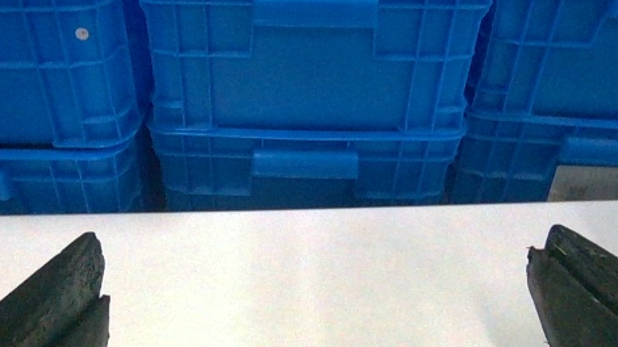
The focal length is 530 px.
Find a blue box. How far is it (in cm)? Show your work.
Location: (322, 46)
Edge pixels: (144, 11), (484, 14)
Apparent size = √((484 - 144)² + (14 - 11)²) = 340 px
Physical size ≈ 29.0 cm
Depth = focal length × physical size / apparent size = 530 × 29.0 / 340 = 45.2 cm
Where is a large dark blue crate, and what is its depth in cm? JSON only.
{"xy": [583, 40], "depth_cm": 49.9}
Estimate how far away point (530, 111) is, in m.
0.539
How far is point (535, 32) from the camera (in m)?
0.499
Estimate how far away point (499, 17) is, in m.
0.498
